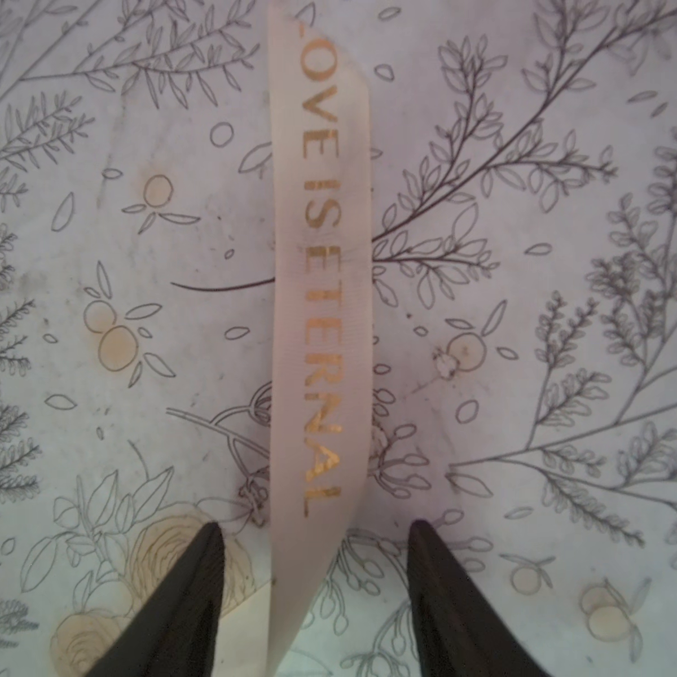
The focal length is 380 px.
Tell me how wide the cream lettered ribbon at (319, 106) is. Report lengths in centimetres.
Probably around 2.5 cm.
So how far away from us is the cream lettered ribbon at (319, 106) in this picture (centimetres)?
It's roughly 9.6 cm from the lens.
